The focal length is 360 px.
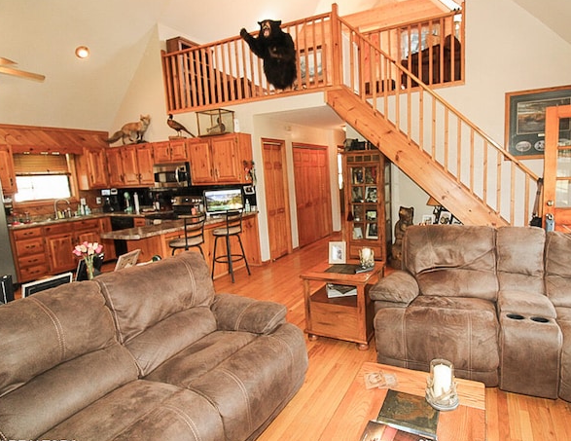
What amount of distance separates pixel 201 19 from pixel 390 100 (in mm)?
3670

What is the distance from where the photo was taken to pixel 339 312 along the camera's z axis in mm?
3037

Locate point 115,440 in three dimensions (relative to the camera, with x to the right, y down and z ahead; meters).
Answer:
(-0.67, 0.87, 1.38)

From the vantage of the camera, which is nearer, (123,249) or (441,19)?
(441,19)

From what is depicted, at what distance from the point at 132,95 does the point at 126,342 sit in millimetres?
5928

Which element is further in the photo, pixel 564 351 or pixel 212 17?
pixel 212 17

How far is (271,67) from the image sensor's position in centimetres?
503

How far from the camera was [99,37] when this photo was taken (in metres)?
5.52

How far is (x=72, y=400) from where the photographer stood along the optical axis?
161 centimetres

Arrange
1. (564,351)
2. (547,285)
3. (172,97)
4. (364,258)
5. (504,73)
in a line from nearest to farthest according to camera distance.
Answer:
(564,351), (547,285), (364,258), (504,73), (172,97)

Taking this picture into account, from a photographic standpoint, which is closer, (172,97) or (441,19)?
(441,19)

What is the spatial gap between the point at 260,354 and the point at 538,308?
6.10 ft

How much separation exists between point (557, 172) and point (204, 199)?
4672 mm

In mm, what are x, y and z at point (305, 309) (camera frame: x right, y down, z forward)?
(185, 801, 3197)

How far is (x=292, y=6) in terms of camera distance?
288 inches

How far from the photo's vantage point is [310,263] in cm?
590

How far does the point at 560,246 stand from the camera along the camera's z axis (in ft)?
8.59

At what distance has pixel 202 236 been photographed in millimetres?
4882

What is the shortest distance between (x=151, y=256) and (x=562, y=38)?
5665 millimetres

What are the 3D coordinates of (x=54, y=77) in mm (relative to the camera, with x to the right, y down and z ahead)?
(-3629, -2249, 5627)

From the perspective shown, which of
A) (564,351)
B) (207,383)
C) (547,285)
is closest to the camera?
(207,383)

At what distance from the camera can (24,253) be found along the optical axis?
5.46m

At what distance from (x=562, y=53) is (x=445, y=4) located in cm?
292
